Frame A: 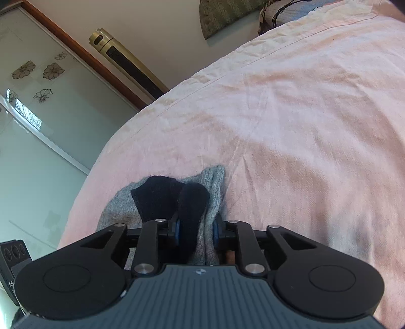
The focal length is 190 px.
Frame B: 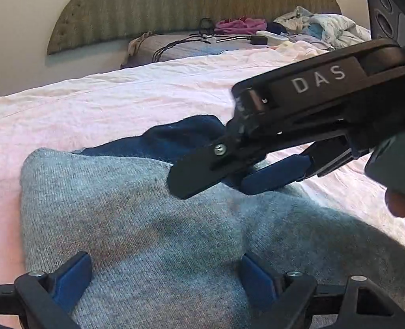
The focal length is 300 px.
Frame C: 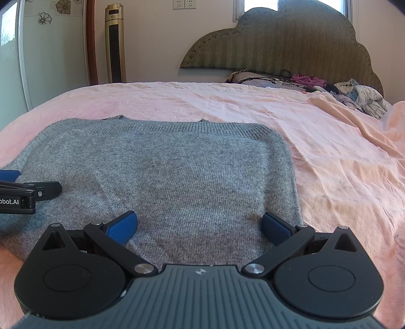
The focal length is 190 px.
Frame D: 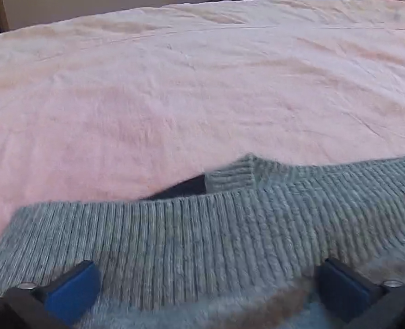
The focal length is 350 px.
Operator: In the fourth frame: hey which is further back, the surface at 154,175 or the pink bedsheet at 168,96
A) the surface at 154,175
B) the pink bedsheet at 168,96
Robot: B
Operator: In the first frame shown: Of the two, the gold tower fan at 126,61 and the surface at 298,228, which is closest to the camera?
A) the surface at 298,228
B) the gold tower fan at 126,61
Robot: A
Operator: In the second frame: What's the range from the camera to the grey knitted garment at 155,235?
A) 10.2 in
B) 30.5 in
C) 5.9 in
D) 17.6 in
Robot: C
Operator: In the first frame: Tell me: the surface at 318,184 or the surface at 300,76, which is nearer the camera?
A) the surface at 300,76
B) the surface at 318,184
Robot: B
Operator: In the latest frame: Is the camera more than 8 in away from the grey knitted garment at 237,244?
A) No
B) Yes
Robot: A
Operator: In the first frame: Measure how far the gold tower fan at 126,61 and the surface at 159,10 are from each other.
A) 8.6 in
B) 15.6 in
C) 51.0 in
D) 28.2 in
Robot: B
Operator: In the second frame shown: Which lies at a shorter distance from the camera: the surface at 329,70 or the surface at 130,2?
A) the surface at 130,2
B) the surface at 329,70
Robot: B
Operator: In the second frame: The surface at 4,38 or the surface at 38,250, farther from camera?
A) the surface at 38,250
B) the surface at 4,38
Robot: B
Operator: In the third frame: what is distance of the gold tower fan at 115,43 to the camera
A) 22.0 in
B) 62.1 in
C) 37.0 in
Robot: C
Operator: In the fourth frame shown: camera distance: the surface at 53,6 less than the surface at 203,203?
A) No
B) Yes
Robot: A
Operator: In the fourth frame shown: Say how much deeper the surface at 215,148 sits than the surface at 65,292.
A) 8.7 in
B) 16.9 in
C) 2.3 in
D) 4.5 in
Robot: D
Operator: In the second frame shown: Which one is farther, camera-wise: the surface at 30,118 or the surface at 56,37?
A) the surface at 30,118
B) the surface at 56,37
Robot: B
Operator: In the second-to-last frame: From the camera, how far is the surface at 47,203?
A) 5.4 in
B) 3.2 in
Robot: A
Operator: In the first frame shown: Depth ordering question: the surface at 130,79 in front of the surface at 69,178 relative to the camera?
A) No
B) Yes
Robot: A
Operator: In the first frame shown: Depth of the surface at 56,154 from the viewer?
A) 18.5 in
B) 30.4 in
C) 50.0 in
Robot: B
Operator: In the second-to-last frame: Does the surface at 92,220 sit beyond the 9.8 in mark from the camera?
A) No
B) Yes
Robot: A
